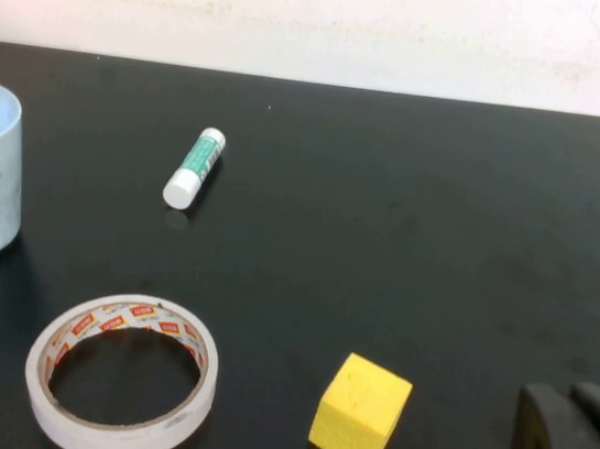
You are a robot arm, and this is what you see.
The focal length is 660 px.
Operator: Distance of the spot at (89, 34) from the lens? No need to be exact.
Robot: 25 inches
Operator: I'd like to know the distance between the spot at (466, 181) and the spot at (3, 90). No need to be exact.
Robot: 14 inches
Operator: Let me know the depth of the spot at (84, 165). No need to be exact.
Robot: 19 inches
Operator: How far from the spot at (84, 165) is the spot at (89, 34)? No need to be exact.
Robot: 9 inches
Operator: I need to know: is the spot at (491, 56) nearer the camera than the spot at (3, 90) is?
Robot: no
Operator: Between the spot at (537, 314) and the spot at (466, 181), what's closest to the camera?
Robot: the spot at (537, 314)
